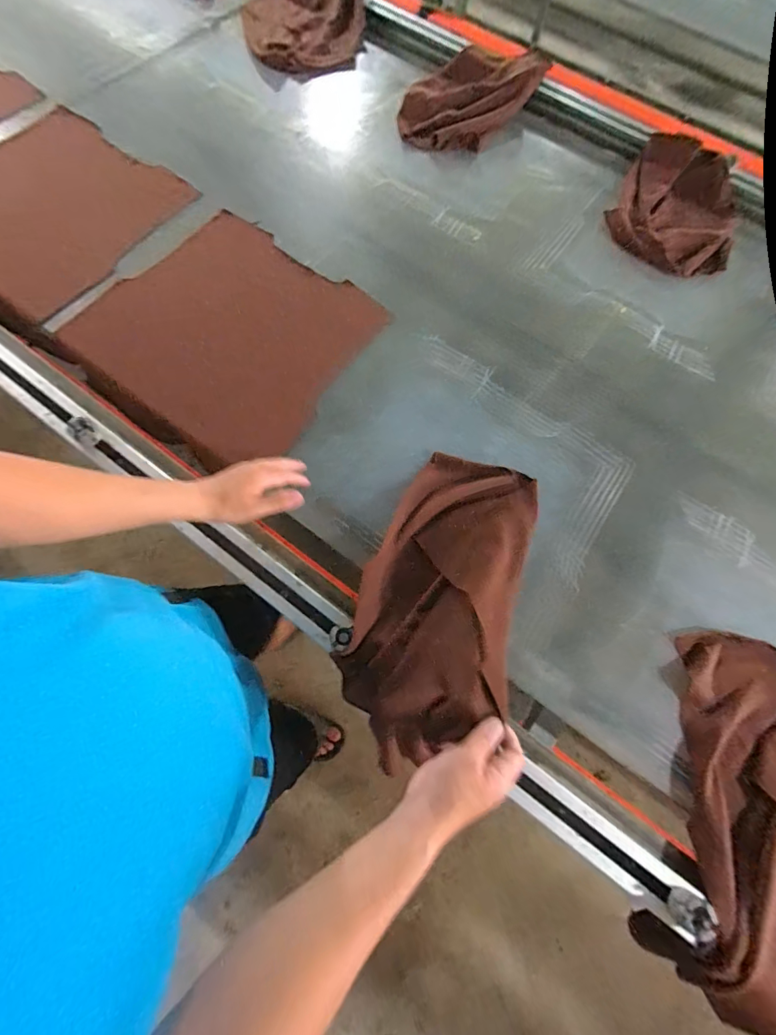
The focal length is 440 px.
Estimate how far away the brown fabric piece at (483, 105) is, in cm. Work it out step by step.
Edge pixels: (424, 151), (530, 51)
Real size ≈ 33.8 cm
Size in the image = √((530 - 424)² + (151 - 51)²) = 146 px
Depth = focal length × real size / size in the image = 440 × 33.8 / 146 = 101.9 cm
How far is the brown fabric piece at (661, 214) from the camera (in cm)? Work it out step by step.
Edge pixels: (669, 133), (669, 275)
Real size ≈ 29.9 cm
Size in the image = 275 - 133 = 142 px
Depth = focal length × real size / size in the image = 440 × 29.9 / 142 = 92.6 cm
